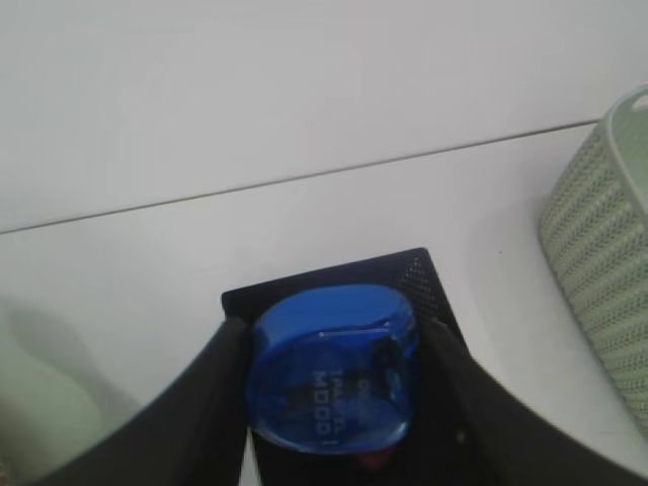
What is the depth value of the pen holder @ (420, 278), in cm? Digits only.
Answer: 16
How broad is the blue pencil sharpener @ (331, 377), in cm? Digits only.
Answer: 3
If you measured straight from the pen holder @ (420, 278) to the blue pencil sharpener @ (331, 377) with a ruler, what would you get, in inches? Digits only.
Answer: 3
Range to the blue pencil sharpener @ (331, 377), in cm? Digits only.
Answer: 10
